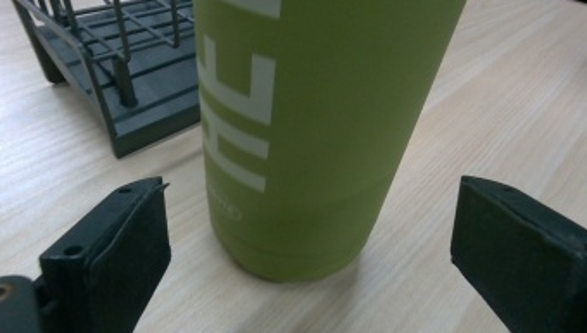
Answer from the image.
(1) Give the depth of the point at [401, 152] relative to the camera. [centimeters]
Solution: Its depth is about 11.9 centimeters.
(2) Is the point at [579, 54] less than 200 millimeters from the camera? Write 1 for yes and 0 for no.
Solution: 0
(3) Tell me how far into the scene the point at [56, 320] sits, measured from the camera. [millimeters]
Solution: It's about 60 millimeters away.
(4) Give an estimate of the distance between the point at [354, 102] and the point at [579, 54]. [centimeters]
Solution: roughly 37.6 centimeters
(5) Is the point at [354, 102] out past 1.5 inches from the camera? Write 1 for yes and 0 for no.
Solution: 1
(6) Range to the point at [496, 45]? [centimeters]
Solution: 34.9 centimeters.
